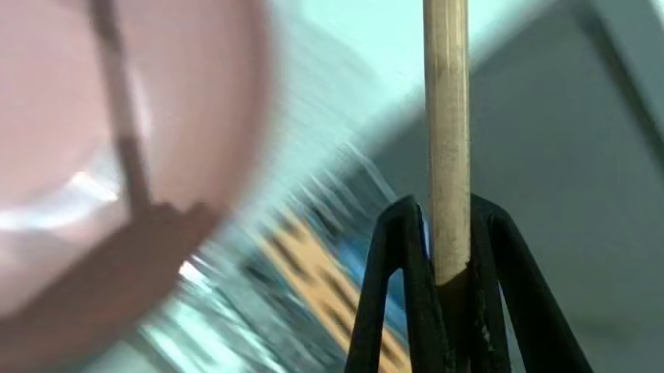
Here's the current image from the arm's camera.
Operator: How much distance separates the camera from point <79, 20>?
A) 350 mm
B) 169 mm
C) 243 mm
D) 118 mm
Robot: C)
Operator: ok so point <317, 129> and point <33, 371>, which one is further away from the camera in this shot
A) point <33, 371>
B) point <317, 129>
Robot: B)
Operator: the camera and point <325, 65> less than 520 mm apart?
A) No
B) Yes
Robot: B)
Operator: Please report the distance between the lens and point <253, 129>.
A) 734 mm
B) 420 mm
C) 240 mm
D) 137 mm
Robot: C)
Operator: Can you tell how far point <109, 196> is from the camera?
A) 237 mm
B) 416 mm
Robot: A)
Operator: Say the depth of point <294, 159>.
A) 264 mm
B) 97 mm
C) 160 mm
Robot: A)
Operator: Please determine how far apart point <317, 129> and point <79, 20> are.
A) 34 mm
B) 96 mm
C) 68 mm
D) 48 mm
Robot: B)
